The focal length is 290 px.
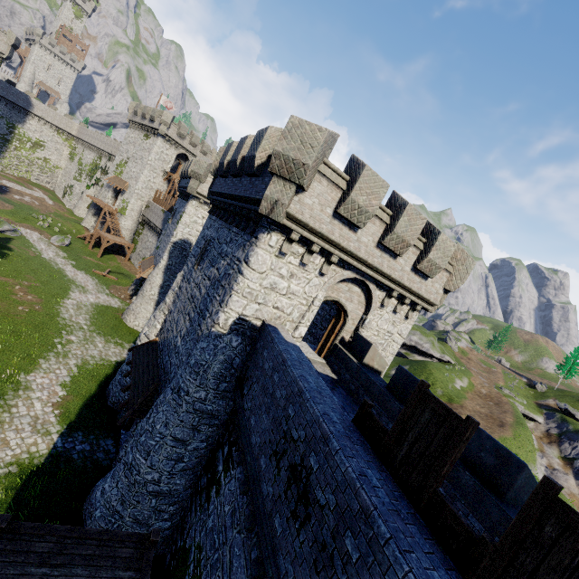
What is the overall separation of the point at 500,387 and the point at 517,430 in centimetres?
1391

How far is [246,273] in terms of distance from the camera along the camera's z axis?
1042cm

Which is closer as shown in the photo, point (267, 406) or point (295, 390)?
point (295, 390)

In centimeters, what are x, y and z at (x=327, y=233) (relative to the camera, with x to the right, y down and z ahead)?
(137, -203, 1055)

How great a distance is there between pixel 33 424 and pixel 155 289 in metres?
15.1

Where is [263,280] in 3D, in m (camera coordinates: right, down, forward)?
(-0.95, -0.32, 10.68)

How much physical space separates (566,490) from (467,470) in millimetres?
45370

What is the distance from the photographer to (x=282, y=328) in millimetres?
11094

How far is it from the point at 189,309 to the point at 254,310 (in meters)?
4.79

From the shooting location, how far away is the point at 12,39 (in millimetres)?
45969

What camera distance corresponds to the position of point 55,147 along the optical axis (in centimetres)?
6288

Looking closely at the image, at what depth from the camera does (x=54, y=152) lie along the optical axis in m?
63.1

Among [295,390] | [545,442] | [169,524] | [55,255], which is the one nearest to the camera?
[295,390]

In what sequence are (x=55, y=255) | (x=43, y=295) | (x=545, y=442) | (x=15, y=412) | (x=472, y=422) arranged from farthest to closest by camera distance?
1. (x=545, y=442)
2. (x=55, y=255)
3. (x=43, y=295)
4. (x=15, y=412)
5. (x=472, y=422)

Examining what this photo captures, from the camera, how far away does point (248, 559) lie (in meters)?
6.84

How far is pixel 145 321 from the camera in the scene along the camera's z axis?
27953 mm

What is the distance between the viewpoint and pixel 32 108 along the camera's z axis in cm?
5709

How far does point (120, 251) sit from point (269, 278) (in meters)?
45.3

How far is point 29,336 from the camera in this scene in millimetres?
19750

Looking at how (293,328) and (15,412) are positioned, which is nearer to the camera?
(293,328)

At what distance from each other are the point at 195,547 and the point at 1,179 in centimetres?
7097

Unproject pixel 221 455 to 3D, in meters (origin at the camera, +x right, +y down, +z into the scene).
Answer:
(-2.52, 6.12, 10.67)

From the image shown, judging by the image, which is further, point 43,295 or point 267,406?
point 43,295
